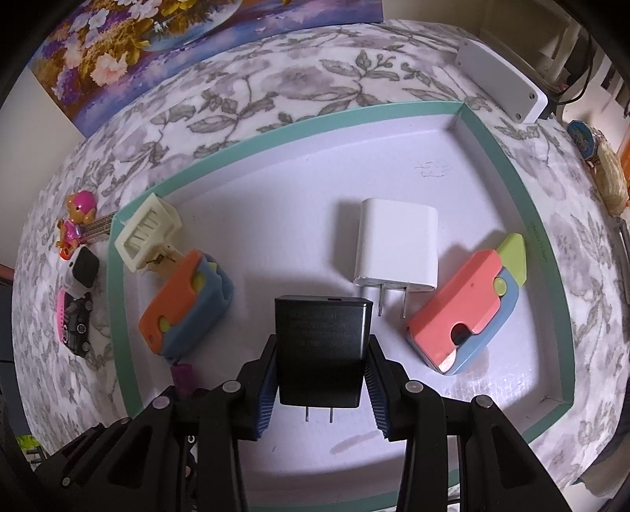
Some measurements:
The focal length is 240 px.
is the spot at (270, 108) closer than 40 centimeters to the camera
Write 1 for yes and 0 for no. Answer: 1
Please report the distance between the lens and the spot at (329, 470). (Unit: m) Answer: 0.114 meters.
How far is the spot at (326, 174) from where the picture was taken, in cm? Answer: 15.0 centimeters.
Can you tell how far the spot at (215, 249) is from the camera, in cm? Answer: 15.0 centimeters.
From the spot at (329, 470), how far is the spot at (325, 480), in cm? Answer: 0.9 centimeters.
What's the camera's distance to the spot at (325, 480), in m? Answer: 0.113 meters.
